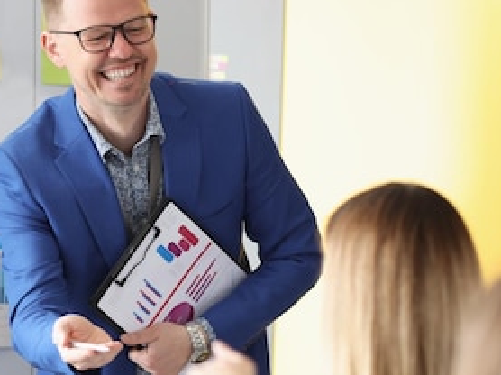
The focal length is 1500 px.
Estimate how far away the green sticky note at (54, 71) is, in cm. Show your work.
Edges: (42, 50), (42, 84)
Real size ≈ 8.2 cm
Size in pixels = 84 − 50 = 34 px
Depth = focal length × real size / size in pixels = 1500 × 8.2 / 34 = 361.8 cm
